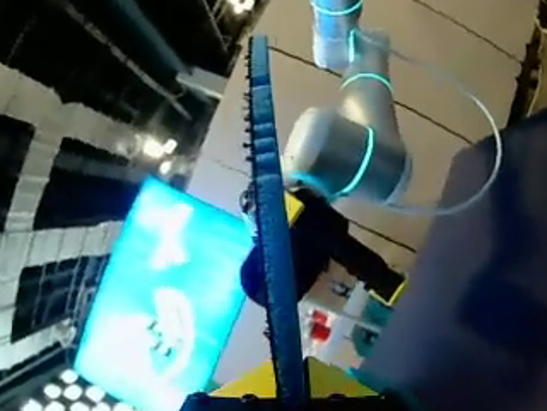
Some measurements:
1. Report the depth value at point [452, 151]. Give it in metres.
2.117 m
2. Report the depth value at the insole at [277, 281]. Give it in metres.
0.086 m
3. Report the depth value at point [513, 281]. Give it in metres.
0.479 m
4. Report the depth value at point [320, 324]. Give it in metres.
1.899 m
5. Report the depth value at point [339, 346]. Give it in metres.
1.838 m
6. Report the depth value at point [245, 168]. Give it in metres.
2.290 m
